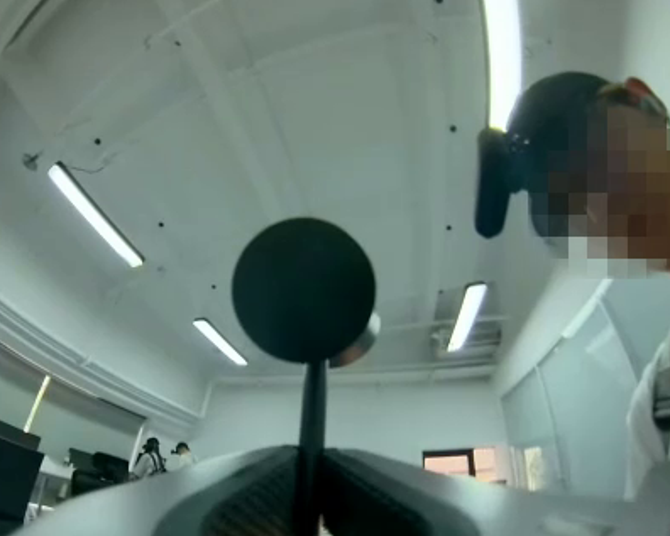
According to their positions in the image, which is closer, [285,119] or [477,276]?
[285,119]

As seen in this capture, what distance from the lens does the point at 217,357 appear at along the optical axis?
4628mm

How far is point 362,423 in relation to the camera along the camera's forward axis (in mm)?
3534

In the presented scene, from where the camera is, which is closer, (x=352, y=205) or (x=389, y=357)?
(x=352, y=205)

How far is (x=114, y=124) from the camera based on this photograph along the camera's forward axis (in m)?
1.921

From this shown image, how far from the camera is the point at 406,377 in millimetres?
3802

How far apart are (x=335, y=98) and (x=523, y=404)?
12.809ft

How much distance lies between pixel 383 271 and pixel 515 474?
10.859 ft

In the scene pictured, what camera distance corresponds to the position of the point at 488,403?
3.407 meters

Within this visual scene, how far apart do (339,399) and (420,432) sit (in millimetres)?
1422

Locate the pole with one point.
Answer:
[308,460]

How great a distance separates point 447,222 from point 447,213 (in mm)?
111

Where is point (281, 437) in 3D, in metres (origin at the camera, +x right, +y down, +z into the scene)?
(-0.837, 2.760, 3.504)

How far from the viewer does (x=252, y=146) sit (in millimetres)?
2118

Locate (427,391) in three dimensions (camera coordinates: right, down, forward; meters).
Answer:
(1.559, 1.936, 3.751)

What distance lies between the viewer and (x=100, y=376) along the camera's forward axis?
2461 mm

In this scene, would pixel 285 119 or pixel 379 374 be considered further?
pixel 379 374

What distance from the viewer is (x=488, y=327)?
3.608 metres
